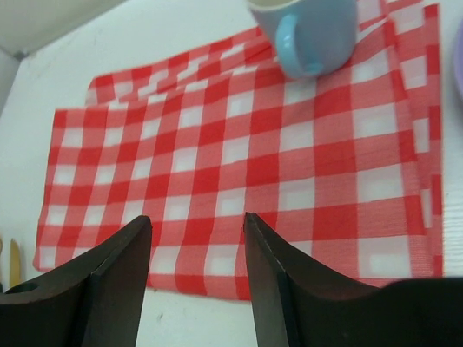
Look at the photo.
Which sideways direction is away from the light blue mug for the gripper, left or right?
left
camera-relative depth of the light blue mug versus the red-and-white checkered cloth near x=202, y=138: farther or closer?
closer
Quick one: in the image, is the red-and-white checkered cloth near x=202, y=138 down or up from the light blue mug?
down
In the frame, is the light blue mug to the right or to the left of the red-and-white checkered cloth near x=202, y=138?
right
